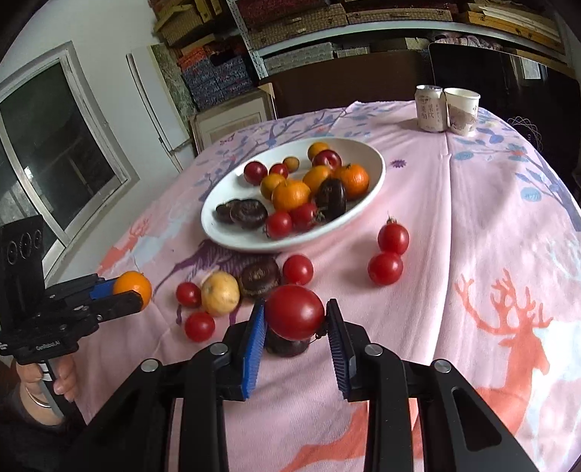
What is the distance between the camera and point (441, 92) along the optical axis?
31.0 centimetres

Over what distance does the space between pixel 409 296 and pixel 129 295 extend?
223mm

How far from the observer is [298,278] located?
0.206 m

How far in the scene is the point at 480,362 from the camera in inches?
4.22

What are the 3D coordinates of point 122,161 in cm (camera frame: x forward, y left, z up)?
(112.7, 104.6, 47.5)

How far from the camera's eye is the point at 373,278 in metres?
0.184

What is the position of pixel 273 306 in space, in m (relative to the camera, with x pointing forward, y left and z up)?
(0.111, 0.009, -0.034)

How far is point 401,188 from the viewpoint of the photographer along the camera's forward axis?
0.272m

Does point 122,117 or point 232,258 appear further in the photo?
point 122,117

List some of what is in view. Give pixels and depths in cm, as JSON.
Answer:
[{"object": "can", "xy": [430, 109], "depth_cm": 33.5}, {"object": "white plate", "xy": [371, 155], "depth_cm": 29.4}, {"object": "yellow fruit", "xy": [220, 294], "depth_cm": 20.5}, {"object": "paper cup", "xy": [461, 111], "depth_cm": 29.4}, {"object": "red tomato", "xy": [294, 311], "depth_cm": 10.6}]

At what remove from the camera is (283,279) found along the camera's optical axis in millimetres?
225

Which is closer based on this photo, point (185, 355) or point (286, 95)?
point (185, 355)

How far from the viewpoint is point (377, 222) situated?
0.243 meters

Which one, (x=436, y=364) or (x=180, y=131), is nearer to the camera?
(x=436, y=364)

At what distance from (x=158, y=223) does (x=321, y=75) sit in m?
1.095

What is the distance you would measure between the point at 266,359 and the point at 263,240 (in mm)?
136

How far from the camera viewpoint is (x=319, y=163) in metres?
0.304

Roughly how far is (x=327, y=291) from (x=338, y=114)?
508 mm
